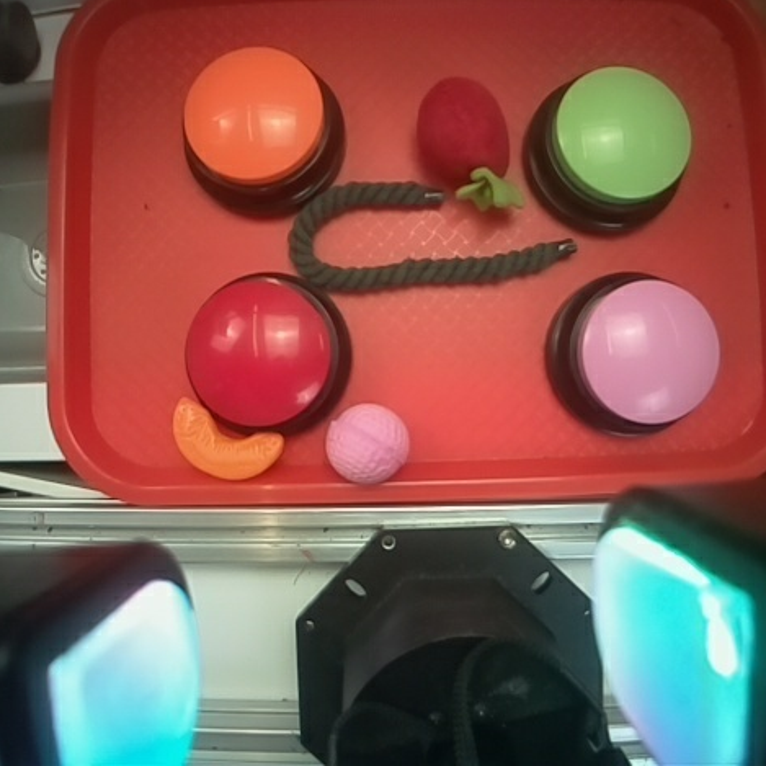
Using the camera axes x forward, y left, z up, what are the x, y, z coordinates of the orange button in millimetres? (258, 72, 136)
